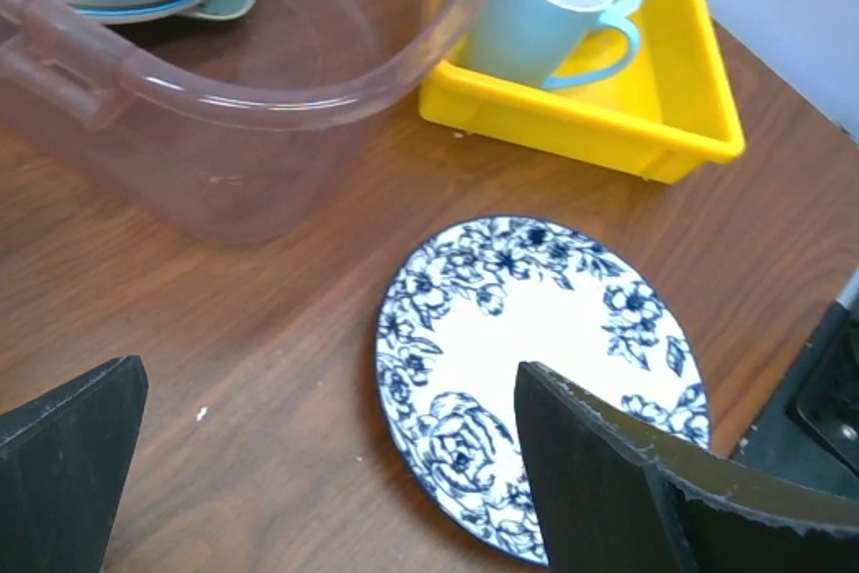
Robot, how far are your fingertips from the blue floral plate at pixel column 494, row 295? Around 11.0 in.
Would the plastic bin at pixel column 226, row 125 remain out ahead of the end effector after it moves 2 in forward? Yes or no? Yes.
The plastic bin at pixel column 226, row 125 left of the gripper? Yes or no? Yes.
